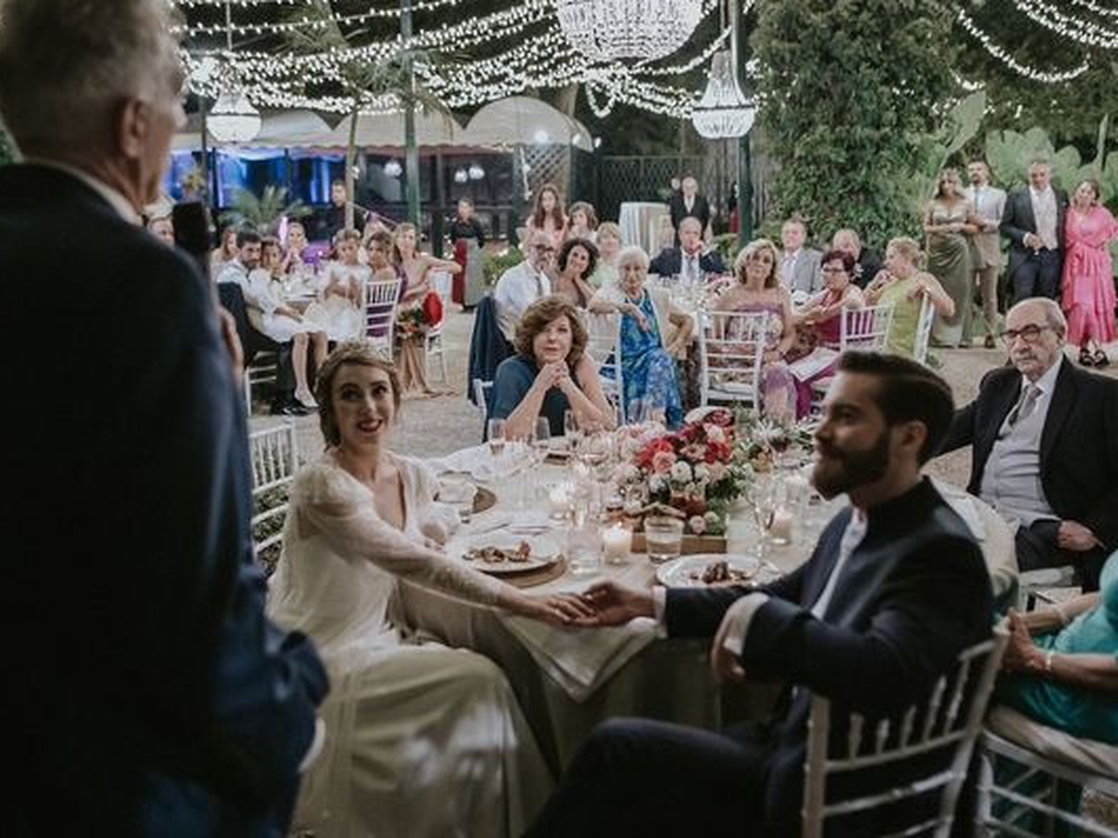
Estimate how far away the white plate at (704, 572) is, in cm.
253.5
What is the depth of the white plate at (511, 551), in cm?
270.7
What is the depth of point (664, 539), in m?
2.74
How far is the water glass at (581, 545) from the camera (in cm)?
272.5
